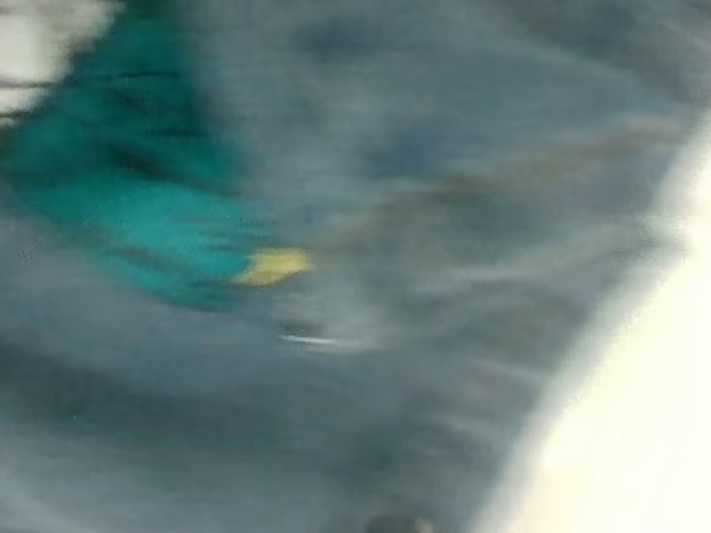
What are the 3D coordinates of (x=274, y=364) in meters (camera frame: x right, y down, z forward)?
(-0.017, 0.020, 0.250)

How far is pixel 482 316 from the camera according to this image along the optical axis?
25.5 centimetres

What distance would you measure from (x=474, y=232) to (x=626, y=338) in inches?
1.53

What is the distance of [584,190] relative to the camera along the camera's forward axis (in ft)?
0.838

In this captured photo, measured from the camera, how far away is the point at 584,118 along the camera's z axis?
0.255m

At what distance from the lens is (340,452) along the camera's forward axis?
9.92 inches

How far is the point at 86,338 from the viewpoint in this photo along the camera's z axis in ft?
0.813

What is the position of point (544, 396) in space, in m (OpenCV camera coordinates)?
(0.039, 0.027, 0.256)

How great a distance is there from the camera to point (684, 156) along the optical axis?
0.257 metres

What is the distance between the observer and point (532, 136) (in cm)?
25.4

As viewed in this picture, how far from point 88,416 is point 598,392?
0.347ft

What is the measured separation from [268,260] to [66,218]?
1.66 inches

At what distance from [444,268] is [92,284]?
7.3cm

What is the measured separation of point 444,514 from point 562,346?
43mm

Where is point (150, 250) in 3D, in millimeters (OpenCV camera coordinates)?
(-42, -3, 247)

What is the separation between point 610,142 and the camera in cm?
25.5

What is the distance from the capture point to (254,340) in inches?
9.82
